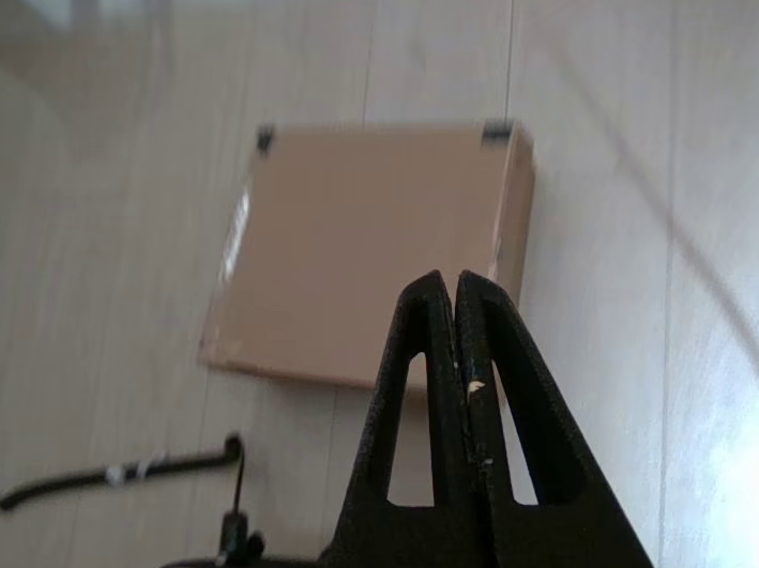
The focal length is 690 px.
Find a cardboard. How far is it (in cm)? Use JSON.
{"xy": [375, 203], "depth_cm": 80.1}
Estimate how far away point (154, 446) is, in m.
1.010
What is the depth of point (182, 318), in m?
1.037
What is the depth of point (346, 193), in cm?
81.7
